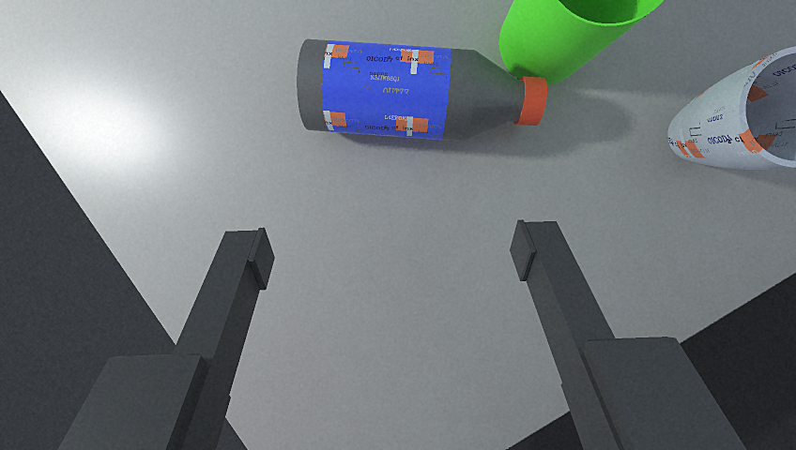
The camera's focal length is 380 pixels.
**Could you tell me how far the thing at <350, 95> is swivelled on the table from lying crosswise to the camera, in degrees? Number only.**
5

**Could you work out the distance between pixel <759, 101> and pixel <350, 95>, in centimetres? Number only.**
26

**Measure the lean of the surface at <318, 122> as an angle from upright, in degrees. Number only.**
24

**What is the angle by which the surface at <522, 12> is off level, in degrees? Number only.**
89

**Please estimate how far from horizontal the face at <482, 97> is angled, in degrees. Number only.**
31

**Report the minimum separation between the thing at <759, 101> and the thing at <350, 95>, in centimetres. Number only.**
9

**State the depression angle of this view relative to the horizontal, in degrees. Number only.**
86

